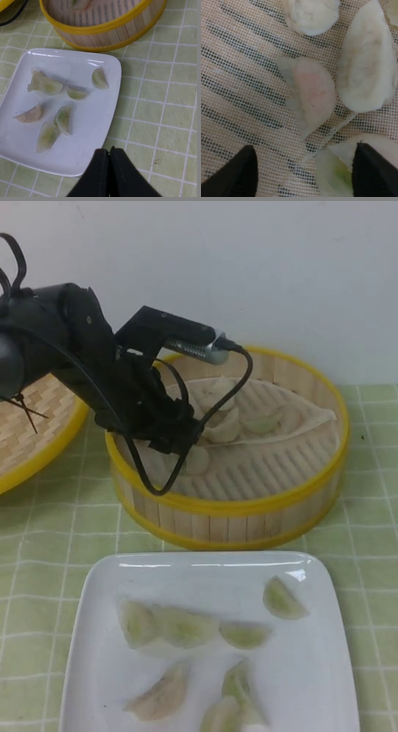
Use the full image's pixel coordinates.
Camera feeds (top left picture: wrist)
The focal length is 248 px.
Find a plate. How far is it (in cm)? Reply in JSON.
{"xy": [11, 134], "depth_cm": 48.6}
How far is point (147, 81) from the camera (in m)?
0.441
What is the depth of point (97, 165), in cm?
9.7
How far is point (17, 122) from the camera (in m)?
0.491
